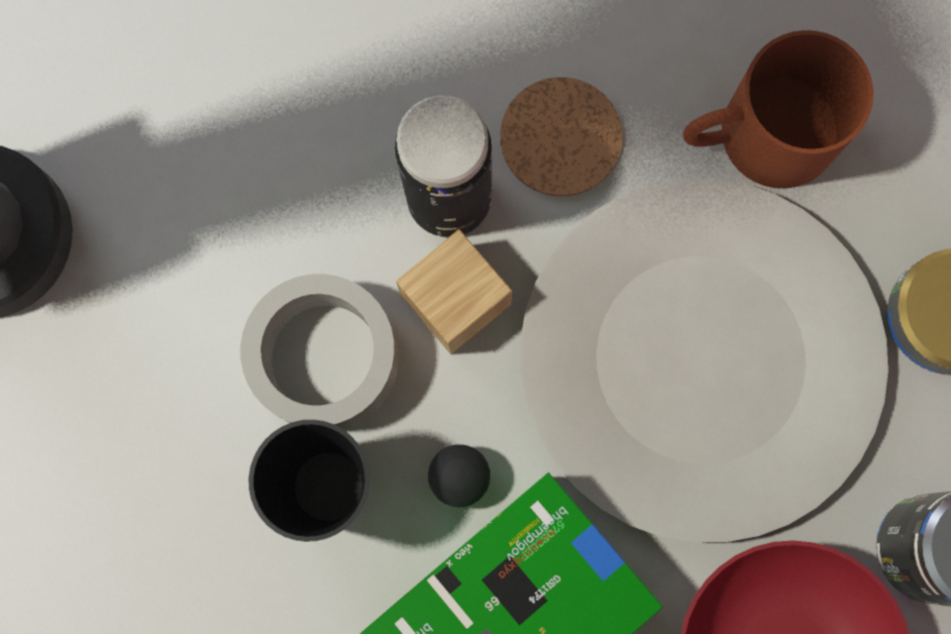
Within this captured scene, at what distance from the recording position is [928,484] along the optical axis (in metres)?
0.940

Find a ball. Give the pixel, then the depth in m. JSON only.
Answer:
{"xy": [459, 475], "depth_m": 0.902}

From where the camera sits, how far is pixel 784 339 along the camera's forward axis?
3.129 ft

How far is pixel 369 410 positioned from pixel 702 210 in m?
0.274

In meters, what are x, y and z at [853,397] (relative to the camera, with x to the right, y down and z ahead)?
(0.261, 0.056, 0.938)

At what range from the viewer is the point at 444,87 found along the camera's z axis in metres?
0.991

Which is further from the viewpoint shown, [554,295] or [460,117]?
[554,295]

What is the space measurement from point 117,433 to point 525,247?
1.037 ft

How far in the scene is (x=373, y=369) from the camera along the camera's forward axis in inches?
35.78

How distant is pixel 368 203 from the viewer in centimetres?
97.7

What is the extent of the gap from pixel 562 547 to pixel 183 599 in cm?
26.7

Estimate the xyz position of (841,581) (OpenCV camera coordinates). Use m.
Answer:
(0.245, 0.177, 0.909)

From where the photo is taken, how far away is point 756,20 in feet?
3.269

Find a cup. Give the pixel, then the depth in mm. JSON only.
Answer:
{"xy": [308, 480], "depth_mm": 941}

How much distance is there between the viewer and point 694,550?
934 mm

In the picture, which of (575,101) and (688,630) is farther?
(575,101)

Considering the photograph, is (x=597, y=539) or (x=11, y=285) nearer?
(x=597, y=539)

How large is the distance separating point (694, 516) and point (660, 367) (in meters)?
0.106

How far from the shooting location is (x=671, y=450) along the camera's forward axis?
3.090 ft
